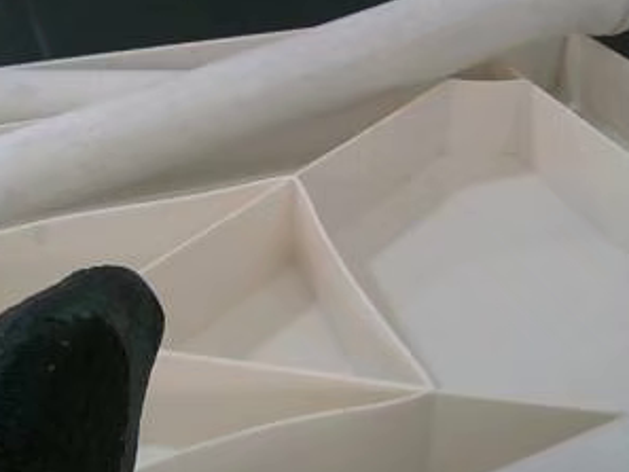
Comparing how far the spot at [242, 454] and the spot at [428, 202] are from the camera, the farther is the spot at [428, 202].
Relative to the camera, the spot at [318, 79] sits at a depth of 12.5 inches.
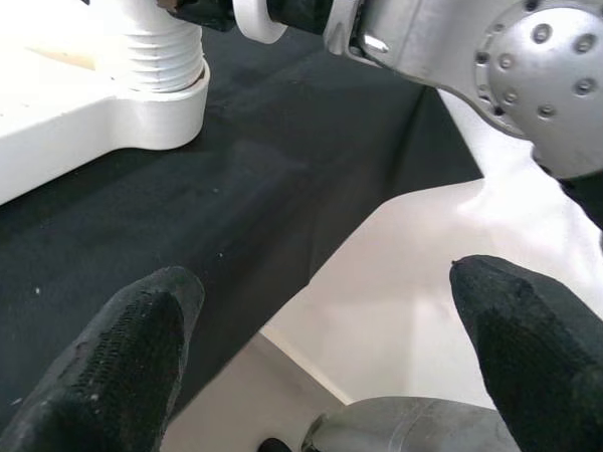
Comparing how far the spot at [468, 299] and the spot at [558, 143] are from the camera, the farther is the spot at [558, 143].
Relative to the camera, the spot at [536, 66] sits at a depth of 5.4 inches.
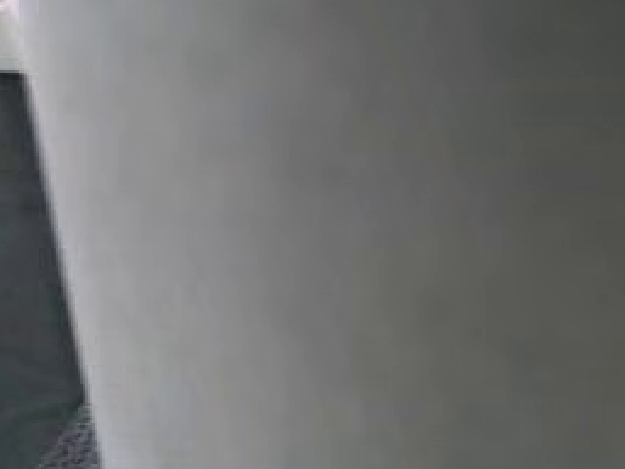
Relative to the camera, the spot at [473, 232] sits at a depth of 1.9 inches.
